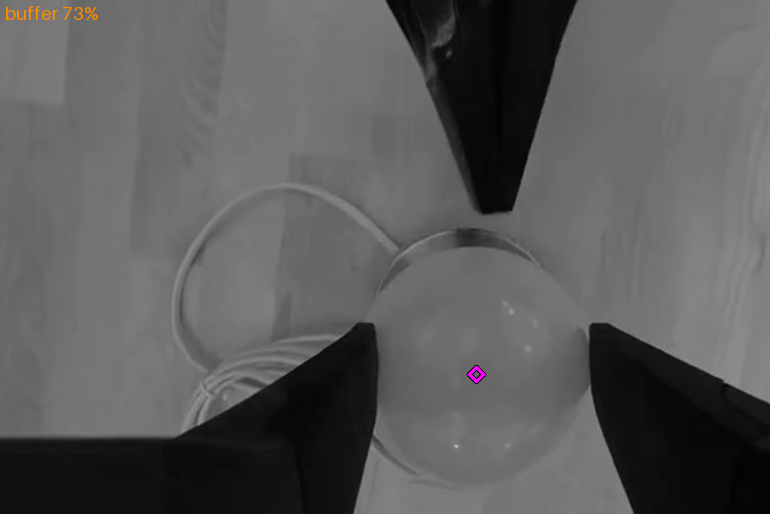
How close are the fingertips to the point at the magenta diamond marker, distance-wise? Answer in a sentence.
The straight-line distance between the gripper tips and the point at the magenta diamond marker is 0.012 m.
